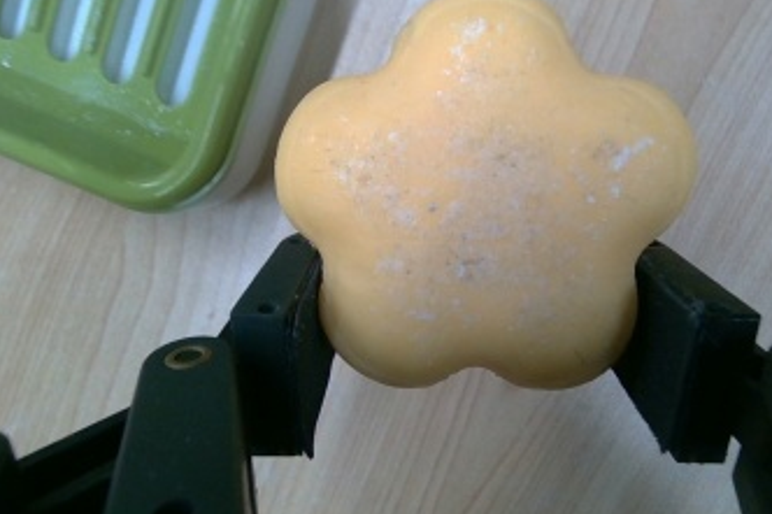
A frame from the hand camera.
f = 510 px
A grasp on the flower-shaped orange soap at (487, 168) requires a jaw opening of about 0.055 metres.
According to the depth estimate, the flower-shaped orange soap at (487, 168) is 0.064 metres from the camera.
